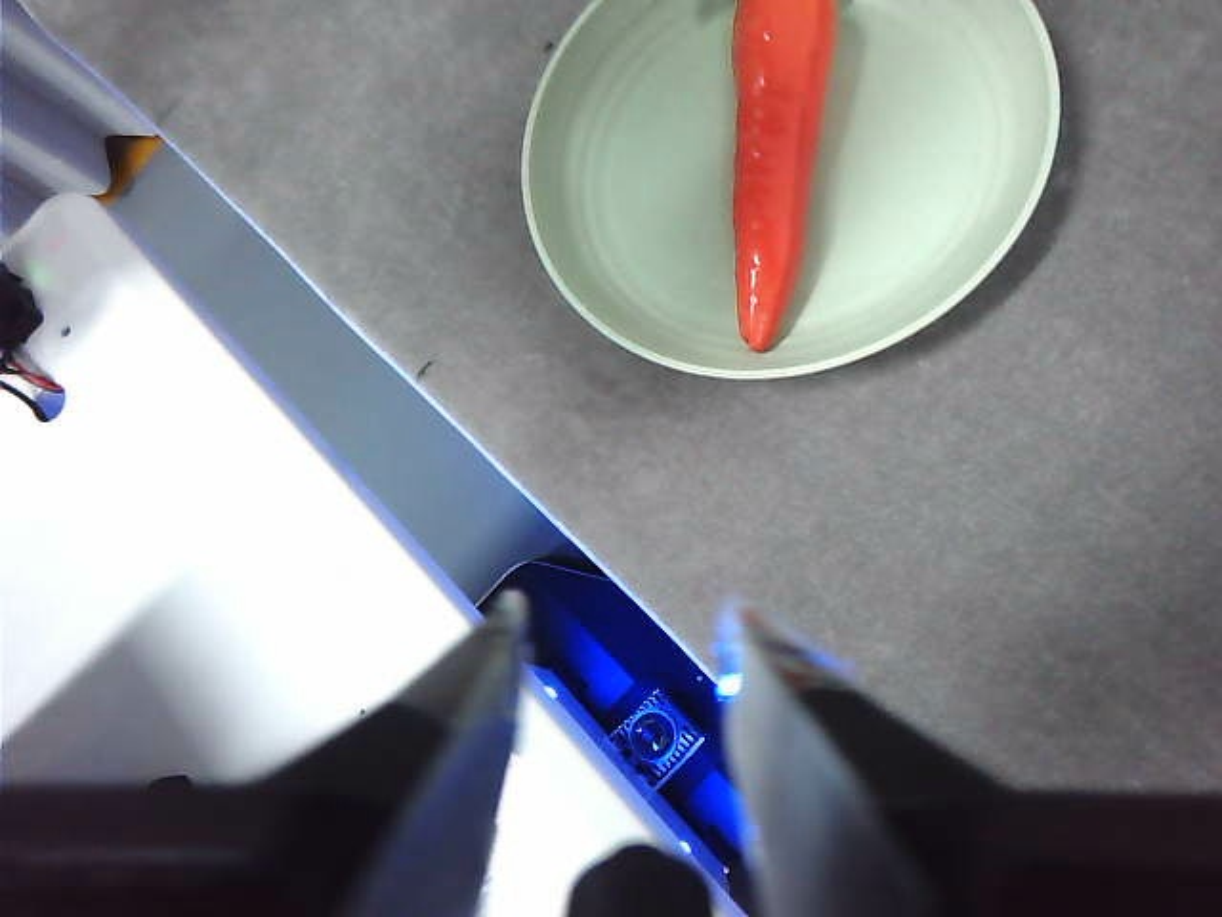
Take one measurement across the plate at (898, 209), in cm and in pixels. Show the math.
Actual size: about 18.9 cm
Edge pixels: (522, 190), (1043, 190)
Apparent size = 1043 - 522 = 521 px
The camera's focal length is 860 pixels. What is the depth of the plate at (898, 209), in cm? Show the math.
Depth = focal length * actual size / apparent size = 860 * 18.9 / 521 = 31.2 cm
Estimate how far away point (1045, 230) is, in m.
0.310
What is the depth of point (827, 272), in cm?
32.5
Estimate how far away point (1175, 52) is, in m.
0.311
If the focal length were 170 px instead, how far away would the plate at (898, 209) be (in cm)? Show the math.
Depth = focal length * actual size / apparent size = 170 * 18.9 / 521 = 6.2 cm
